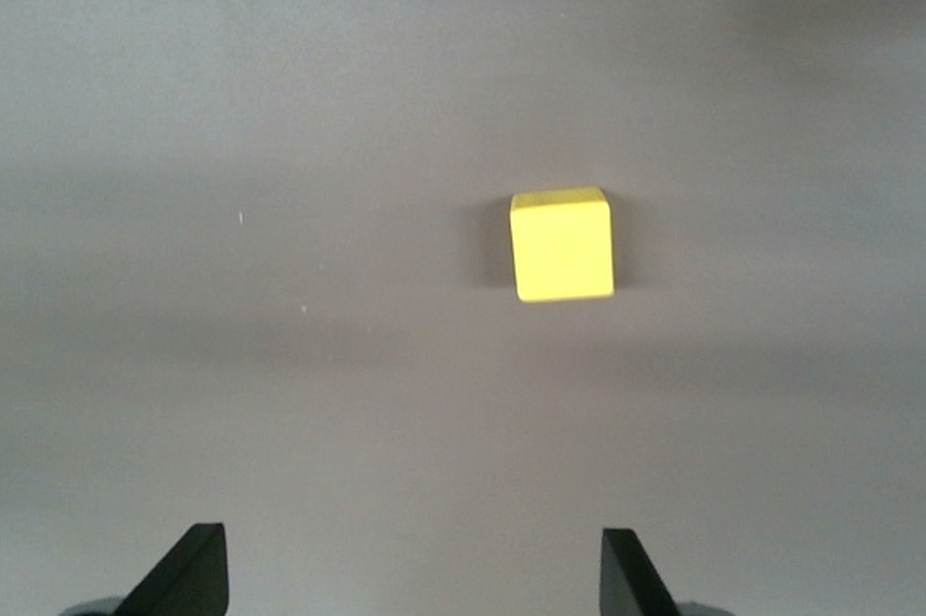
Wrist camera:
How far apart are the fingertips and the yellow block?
about 7.8 inches

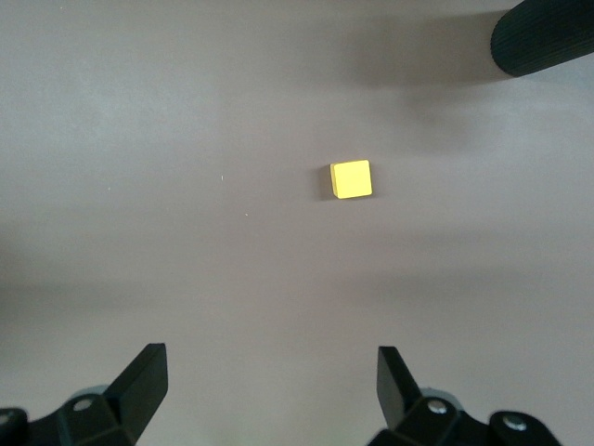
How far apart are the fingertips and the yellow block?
about 14.9 inches

